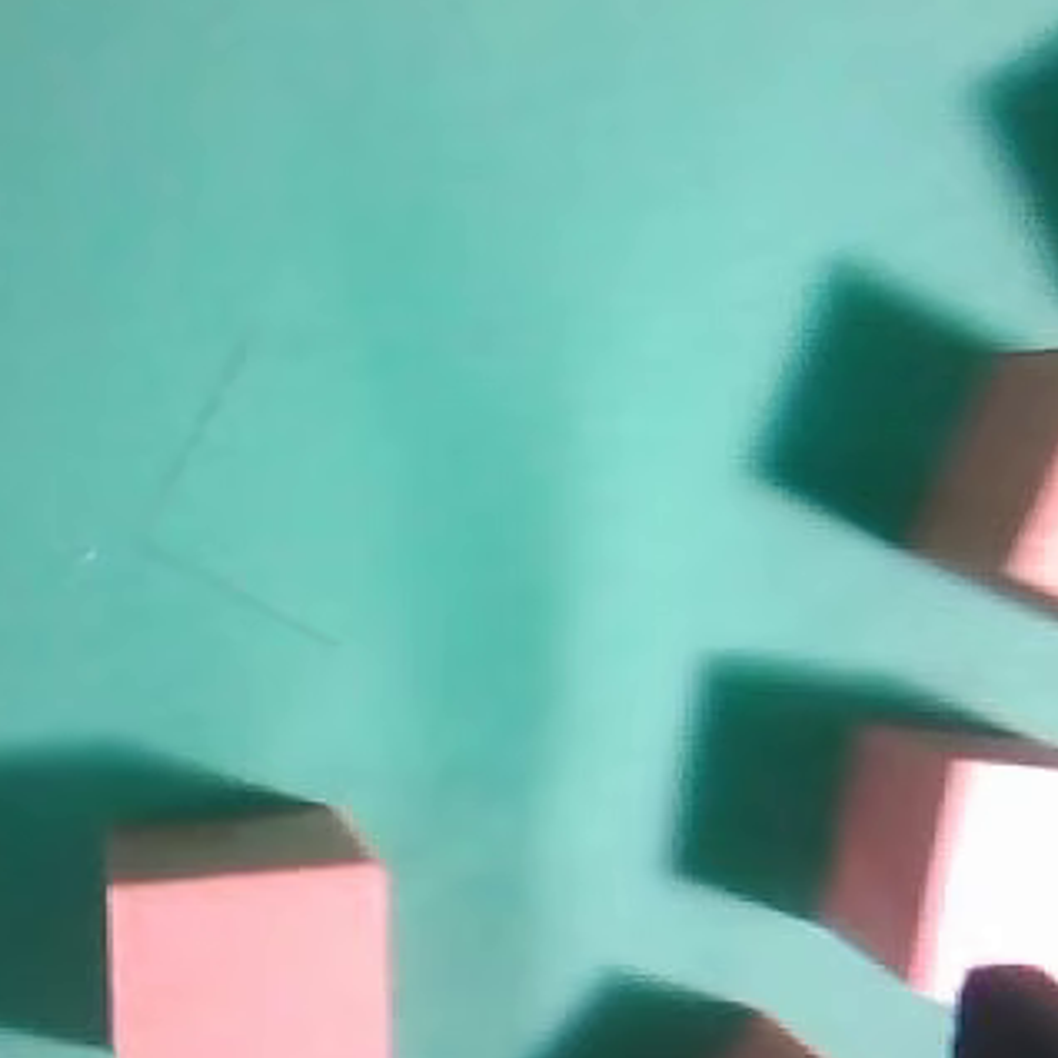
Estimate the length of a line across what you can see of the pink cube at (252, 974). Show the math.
Actual size ≈ 3.0 cm
Opposite edges: (112, 985), (388, 965)
Apparent size = √((388 - 112)² + (985 - 965)²) = 277 px
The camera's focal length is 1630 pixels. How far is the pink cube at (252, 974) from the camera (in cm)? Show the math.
Distance from the camera = focal length × actual size / apparent size = 1630 × 3.0 / 277 = 17.7 cm
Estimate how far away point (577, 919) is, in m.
0.217
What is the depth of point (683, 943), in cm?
22.1
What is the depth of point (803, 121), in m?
0.208
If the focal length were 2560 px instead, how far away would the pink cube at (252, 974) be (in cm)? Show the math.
Distance from the camera = focal length × actual size / apparent size = 2560 × 3.0 / 277 = 27.7 cm
